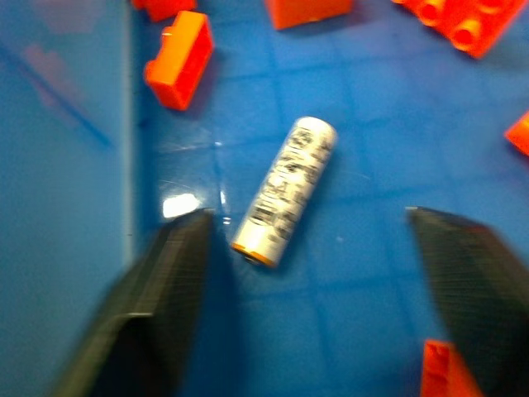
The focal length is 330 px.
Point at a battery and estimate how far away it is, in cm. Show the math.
Position in the image: (285, 189)
Opposite edges: (251, 259), (321, 119)
Size in pixels = √((321 - 251)² + (259 - 119)²) = 157 px
True size ≈ 4.9 cm
Distance = focal length · true size / size in pixels = 330 · 4.9 / 157 = 10.3 cm
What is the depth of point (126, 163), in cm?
10.7
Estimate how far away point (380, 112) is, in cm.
11.7
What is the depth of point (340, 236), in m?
0.10
